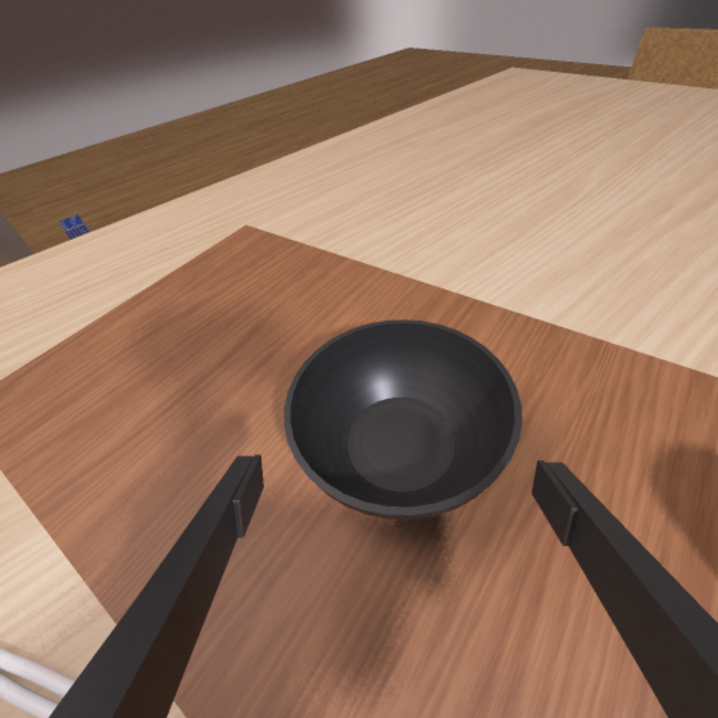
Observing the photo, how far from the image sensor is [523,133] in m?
0.481

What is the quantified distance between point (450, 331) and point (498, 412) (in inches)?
1.86

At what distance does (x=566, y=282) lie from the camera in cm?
28.1

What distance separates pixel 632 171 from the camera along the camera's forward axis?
386 millimetres

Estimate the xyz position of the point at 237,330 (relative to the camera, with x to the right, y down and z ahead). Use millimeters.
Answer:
(-89, -21, 282)

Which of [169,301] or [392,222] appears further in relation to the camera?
[392,222]

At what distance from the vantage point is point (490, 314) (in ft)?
0.873

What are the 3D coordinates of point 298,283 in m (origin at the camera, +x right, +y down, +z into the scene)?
(-0.050, -0.061, 0.313)

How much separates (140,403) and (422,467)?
0.591 ft

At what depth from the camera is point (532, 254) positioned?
1.013 ft

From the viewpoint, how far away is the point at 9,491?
0.690 ft

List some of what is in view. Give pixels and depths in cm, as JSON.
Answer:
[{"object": "bowl", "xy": [403, 418], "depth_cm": 21.1}]

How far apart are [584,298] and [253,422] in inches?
9.34

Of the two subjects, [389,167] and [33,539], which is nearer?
[33,539]

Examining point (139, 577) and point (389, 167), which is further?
point (389, 167)

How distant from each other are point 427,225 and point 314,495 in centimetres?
26.7

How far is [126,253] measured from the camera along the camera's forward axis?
0.377 m

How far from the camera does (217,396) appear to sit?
241 millimetres
